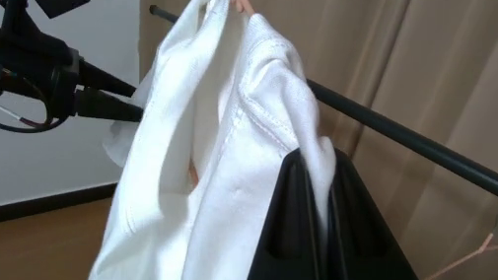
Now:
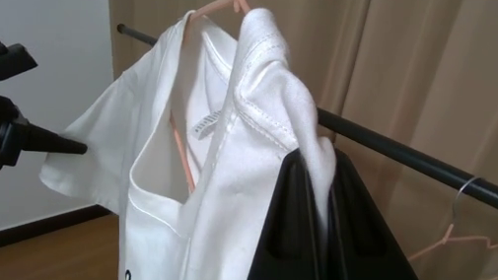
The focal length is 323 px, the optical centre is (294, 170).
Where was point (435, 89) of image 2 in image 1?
[474, 88]
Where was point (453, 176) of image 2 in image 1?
[495, 182]
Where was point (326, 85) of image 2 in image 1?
[357, 78]
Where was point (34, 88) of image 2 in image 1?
hidden
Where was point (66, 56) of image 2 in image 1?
[96, 37]
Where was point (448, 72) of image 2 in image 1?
[490, 71]
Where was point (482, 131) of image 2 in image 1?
out of view
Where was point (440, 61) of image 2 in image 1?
[482, 59]
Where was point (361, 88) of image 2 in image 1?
[394, 83]
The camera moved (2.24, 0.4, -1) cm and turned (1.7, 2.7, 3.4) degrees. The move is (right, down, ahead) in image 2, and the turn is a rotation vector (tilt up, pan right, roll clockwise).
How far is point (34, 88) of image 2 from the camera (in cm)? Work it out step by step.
In image 1: hidden, so can't triangulate
Depth by eye ~ 127.2 cm
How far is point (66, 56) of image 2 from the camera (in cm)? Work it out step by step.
In image 1: (96, 37)
Lens distortion: small
Without the rotation = (96, 37) rotated by (-1.7, -2.7, -3.4) degrees = (69, 57)
Disparity in x = 69 - 66 = 3 px, too small to triangulate
Depth by eye ~ 131.5 cm
